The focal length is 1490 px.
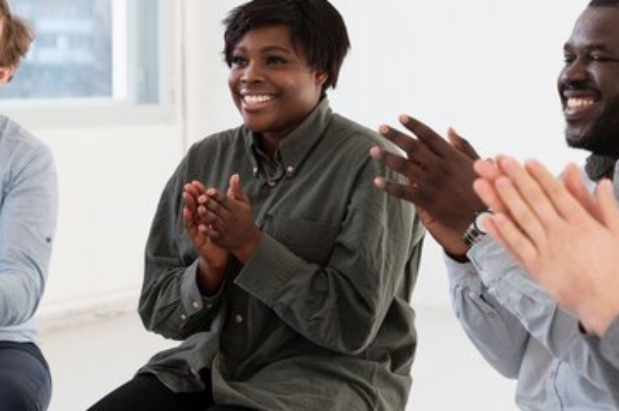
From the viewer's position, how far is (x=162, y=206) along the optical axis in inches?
111

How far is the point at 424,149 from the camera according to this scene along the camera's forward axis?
7.06 ft

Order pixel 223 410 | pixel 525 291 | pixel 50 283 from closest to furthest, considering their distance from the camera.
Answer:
pixel 525 291, pixel 223 410, pixel 50 283

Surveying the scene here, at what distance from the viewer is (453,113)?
23.1ft

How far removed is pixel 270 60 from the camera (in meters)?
2.73

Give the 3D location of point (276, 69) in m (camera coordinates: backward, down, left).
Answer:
(-2.73, -0.25, 0.06)

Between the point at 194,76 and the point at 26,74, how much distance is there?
994 mm

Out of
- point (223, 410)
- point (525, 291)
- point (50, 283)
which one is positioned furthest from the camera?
point (50, 283)

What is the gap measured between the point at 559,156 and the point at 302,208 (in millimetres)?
4378

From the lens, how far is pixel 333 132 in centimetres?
272

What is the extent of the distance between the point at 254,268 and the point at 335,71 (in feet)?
1.60

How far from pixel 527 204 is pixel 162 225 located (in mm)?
1368

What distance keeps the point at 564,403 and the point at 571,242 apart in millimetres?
686

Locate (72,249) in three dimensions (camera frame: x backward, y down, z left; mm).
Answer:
(-6302, 184, 995)

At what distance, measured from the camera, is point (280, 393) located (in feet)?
8.27

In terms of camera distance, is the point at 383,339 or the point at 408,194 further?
the point at 383,339

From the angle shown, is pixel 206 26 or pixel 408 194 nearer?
pixel 408 194

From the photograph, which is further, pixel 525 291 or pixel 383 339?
pixel 383 339

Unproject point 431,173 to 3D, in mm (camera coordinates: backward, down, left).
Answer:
(-2158, -46, -176)

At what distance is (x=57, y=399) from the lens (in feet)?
15.9

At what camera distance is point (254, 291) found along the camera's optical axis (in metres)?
2.52

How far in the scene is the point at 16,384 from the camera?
270 cm

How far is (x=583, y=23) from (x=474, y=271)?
1.37 feet
